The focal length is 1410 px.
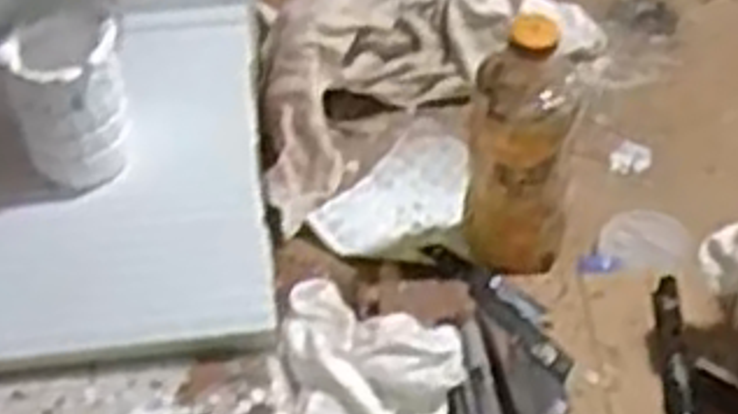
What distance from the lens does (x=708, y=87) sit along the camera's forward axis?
43.08 inches

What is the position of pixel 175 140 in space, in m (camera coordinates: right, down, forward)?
(-0.124, -0.042, 0.919)

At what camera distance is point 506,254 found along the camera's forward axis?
0.935 m

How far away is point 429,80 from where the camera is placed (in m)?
1.083

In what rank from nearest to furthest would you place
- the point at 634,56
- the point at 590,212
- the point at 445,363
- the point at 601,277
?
the point at 445,363, the point at 601,277, the point at 590,212, the point at 634,56

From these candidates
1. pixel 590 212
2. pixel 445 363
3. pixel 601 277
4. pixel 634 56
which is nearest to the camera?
pixel 445 363

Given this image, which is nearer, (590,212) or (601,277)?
(601,277)

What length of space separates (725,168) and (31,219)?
19.81 inches

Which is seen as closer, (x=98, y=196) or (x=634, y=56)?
(x=98, y=196)

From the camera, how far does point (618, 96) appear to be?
1095 mm

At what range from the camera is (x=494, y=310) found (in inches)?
34.88

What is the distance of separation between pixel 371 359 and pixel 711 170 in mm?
359

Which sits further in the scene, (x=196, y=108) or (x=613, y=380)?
(x=196, y=108)

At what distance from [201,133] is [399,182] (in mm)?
158

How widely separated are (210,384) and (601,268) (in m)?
0.294

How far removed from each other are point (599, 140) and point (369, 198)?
0.189 m

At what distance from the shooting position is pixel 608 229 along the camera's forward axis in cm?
97.5

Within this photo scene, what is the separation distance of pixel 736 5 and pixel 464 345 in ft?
1.557

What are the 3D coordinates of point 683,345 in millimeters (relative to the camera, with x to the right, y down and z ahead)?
(192, 84, 849)

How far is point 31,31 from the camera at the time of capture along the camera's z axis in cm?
82.9

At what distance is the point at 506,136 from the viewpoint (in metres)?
0.865

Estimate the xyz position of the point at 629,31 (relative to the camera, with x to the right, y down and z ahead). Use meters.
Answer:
(0.212, -0.143, 1.146)

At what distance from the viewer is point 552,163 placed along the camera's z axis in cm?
88.4
